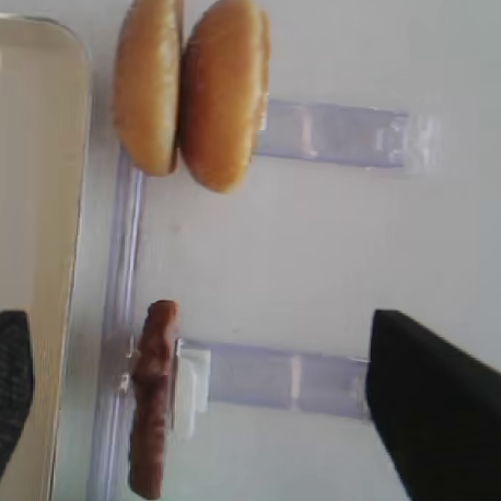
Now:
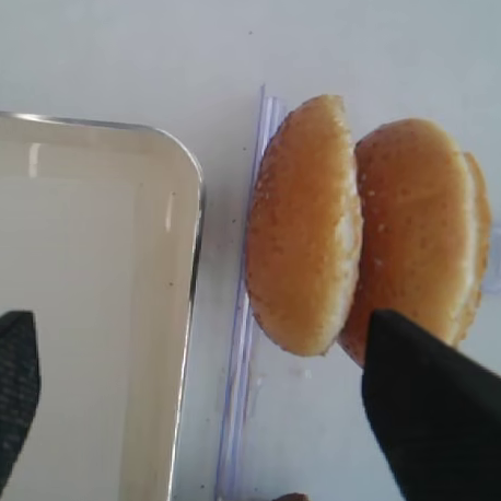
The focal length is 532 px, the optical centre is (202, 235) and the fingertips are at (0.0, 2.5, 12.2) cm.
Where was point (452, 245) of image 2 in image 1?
[242, 66]
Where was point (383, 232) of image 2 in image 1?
[201, 64]
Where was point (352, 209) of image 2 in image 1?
[174, 45]
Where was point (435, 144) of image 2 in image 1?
[238, 4]
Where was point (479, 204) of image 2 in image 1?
[263, 39]
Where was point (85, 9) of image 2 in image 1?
out of view
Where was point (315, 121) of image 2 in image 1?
out of view
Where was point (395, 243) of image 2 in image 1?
[208, 69]
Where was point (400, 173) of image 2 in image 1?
[214, 23]
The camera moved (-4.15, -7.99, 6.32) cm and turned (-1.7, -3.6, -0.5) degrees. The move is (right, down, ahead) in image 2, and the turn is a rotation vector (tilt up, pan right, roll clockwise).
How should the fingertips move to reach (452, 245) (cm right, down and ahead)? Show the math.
In image 1: (242, 66)
Lens distortion: small
Without the rotation = (242, 66) rotated by (1.7, 3.6, 0.5) degrees = (278, 48)
Parallax in y = 48 − 245 = -197 px
Pixels from centre = 48 − 235 = -187 px
Depth = (focal length × move down − pixels from centre × move ahead) / parallax = (532 × (-7.99) − (-187) × 6.32) / (-197) = (-4250.68 − (-1181.84)) / (-197) = -3068.84 / (-197) = 15.6 cm
Right of the camera = (x − centre x) × depth / focal length = (452 − 202) × 15.6 / 532 = 7.3 cm
Down from the camera = (y − centre y) × depth / focal length = (245 − 235) × 15.6 / 532 = 0.3 cm
Offset = (right, down, depth) − fingertips = (7.3, 0.3, 15.6) − (0.0, 2.5, 12.2) = (7.3, -2.2, 3.4) cm
Between the fingers? no
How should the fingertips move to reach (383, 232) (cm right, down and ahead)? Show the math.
In image 1: (201, 64)
Lens distortion: small
Without the rotation = (201, 64) rotated by (1.7, 3.6, 0.5) degrees = (236, 46)
Parallax in y = 46 − 232 = -186 px
Pixels from centre = 46 − 235 = -189 px
Depth = (focal length × move down − pixels from centre × move ahead) / parallax = (532 × (-7.99) − (-189) × 6.32) / (-186) = (-4250.68 − (-1194.48)) / (-186) = -3056.2 / (-186) = 16.4 cm
Right of the camera = (x − centre x) × depth / focal length = (383 − 202) × 16.4 / 532 = 5.6 cm
Down from the camera = (y − centre y) × depth / focal length = (232 − 235) × 16.4 / 532 = -0.1 cm
Offset = (right, down, depth) − fingertips = (5.6, -0.1, 16.4) − (0.0, 2.5, 12.2) = (5.6, -2.6, 4.2) cm
Between the fingers? no
